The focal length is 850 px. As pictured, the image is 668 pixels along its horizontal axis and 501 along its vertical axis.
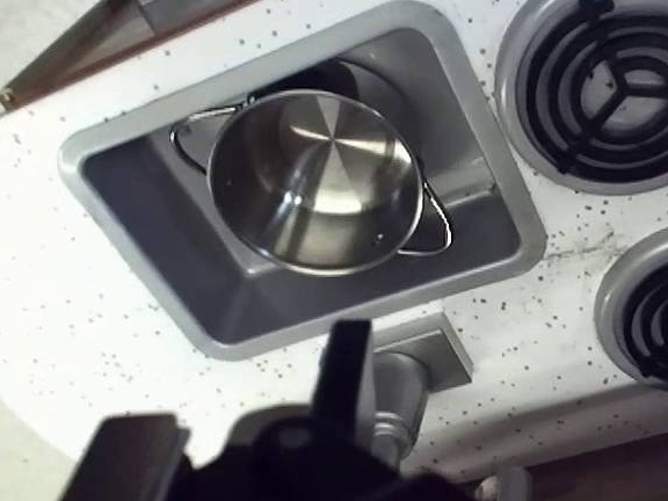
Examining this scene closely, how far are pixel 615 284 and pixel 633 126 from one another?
0.106 m

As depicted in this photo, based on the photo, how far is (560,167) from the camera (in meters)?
0.459

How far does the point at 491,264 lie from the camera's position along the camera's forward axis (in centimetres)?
51.0

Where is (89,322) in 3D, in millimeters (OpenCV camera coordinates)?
(-165, 50, 619)

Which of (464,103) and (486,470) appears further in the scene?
(486,470)

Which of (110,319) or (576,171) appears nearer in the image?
(576,171)

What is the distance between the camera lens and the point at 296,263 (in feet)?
1.763

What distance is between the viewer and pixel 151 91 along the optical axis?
50.8 cm

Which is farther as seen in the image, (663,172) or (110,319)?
(110,319)

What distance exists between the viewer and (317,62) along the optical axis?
47.0 centimetres

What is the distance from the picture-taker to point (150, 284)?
0.577 meters

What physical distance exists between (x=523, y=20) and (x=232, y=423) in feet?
1.229

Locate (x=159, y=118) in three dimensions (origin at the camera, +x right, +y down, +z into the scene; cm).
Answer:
(-9.9, -7.6, 51.5)

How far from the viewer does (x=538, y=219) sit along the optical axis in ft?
1.621

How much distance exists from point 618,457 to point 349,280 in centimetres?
22.5

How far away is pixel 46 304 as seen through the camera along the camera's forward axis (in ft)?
2.027

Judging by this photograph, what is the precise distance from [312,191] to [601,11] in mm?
213
